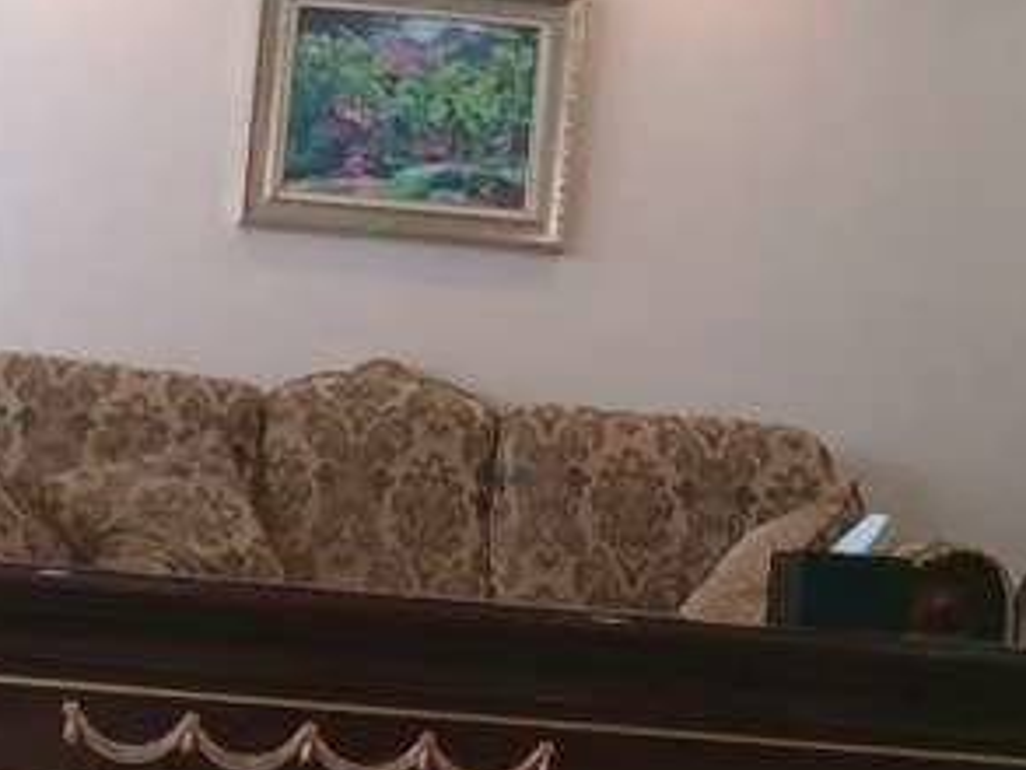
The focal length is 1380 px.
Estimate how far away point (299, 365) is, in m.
3.378
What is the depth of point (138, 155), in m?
3.387
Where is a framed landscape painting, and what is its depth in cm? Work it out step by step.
Position in the image: (418, 96)
Opposite edges: (258, 93), (579, 122)
Size in pixels = √((579 − 258)² + (122 − 93)²) = 322 px
Real size ≈ 79.3 cm
Depth = focal length × real size ÷ size in pixels = 1380 × 79.3 ÷ 322 = 339.9 cm
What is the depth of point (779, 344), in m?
3.383
